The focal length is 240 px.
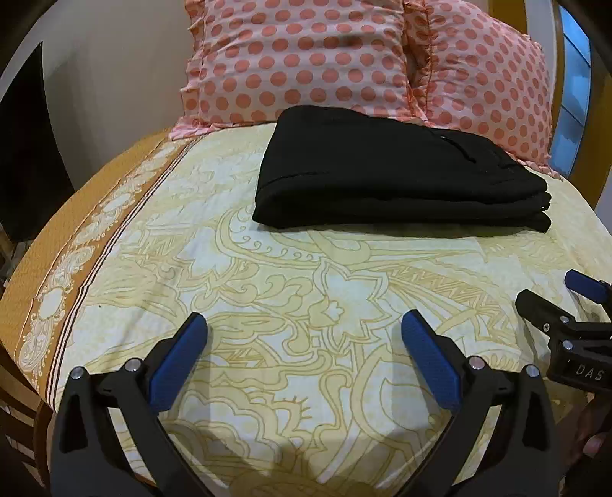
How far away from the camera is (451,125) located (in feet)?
1.132

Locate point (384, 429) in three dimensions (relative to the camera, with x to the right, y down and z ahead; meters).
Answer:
(0.033, 0.077, 0.074)

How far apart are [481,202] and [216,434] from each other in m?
0.225

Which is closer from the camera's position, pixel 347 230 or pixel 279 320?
pixel 279 320

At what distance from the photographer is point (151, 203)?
201 millimetres

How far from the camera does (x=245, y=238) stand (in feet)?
0.514

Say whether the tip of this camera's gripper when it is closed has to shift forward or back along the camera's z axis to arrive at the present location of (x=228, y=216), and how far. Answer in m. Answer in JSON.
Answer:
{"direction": "forward", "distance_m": 0.045}

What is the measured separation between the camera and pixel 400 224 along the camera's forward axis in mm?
163

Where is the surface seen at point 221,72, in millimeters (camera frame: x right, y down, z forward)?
(-151, -316, 314)

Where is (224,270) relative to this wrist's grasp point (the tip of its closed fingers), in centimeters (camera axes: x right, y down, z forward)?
(-4.9, -2.1, 0.6)

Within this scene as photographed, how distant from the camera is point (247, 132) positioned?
0.340 m

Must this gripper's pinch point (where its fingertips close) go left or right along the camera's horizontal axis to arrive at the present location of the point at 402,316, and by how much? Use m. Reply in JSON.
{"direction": "right", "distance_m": 0.047}

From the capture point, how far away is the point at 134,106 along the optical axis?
43.5 cm

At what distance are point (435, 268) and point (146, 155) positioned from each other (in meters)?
0.452

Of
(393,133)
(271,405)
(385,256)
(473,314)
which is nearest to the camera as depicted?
(271,405)

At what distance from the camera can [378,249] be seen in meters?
0.146

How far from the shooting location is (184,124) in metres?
0.412

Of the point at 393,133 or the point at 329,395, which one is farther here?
the point at 393,133

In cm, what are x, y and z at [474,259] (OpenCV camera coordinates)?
(11.5, 0.7, 13.0)

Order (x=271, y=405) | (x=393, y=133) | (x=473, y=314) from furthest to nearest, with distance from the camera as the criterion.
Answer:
(x=393, y=133)
(x=473, y=314)
(x=271, y=405)

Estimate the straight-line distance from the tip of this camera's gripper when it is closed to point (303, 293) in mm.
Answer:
12

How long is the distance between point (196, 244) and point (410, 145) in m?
0.214

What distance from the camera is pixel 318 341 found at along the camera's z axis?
0.106 m

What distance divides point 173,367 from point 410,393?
0.101m

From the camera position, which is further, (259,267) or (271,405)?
(259,267)

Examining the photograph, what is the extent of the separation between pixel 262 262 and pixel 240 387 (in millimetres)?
75

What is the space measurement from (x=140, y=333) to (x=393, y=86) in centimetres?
48.0
